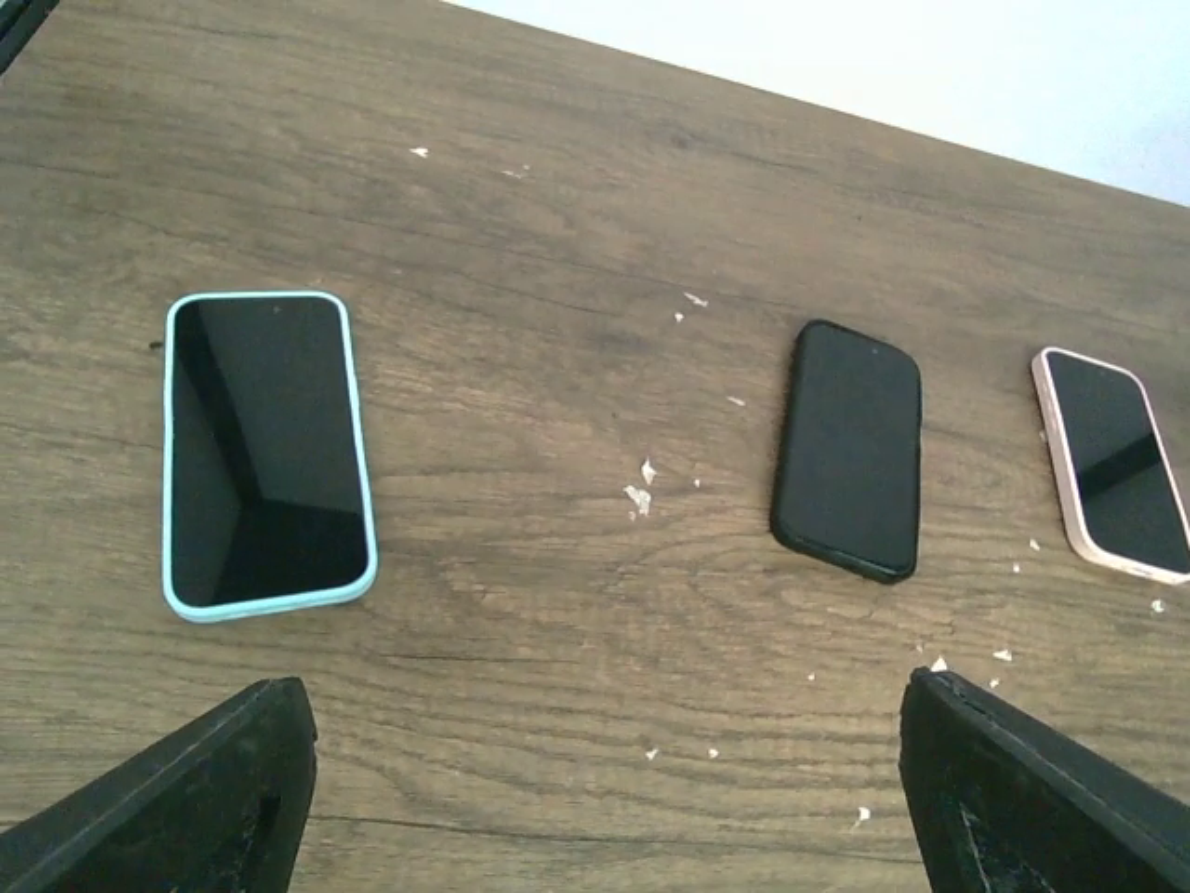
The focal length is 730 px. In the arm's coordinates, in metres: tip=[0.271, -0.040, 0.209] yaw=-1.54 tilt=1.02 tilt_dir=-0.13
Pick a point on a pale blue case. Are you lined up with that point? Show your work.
Pale blue case: at (324, 596)
Where the gripper would land if lowered vertically: (469, 840)
Error right in the picture ≈ -0.064 m
Error up in the picture ≈ 0.081 m
Picture right, in the arm's axes = (cos(yaw), sin(yaw)) = (cos(-1.54), sin(-1.54)) = (0.031, -1.000)
Picture up, in the arm's axes = (-sin(yaw), cos(yaw)) = (1.000, 0.031)
Move = error right × picture right + error up × picture up = -0.064 × (0.031, -1.000) + 0.081 × (1.000, 0.031) = (0.079, 0.067) m
Target = tip + move = (0.271, -0.040) + (0.079, 0.067) = (0.350, 0.027) m
Distance to move = √(0.079² + 0.067²) = 0.104 m
Lined up (within 0.02 m)? 0.104 ≥ 0.02, so no
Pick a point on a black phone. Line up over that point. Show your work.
Black phone: at (848, 460)
Where the gripper would land if lowered vertically: (469, 840)
Error right in the picture ≈ 0.178 m
Error up in the picture ≈ 0.178 m
Picture right, in the arm's axes = (cos(yaw), sin(yaw)) = (cos(-1.54), sin(-1.54)) = (0.031, -1.000)
Picture up, in the arm's axes = (-sin(yaw), cos(yaw)) = (1.000, 0.031)
Move = error right × picture right + error up × picture up = 0.178 × (0.031, -1.000) + 0.178 × (1.000, 0.031) = (0.184, -0.172) m
Target = tip + move = (0.271, -0.040) + (0.184, -0.172) = (0.455, -0.212) m
Distance to move = √(0.184² + (-0.172)²) = 0.252 m
Lined up to begin with (within 0.02 m)? 0.252 ≥ 0.02, so no
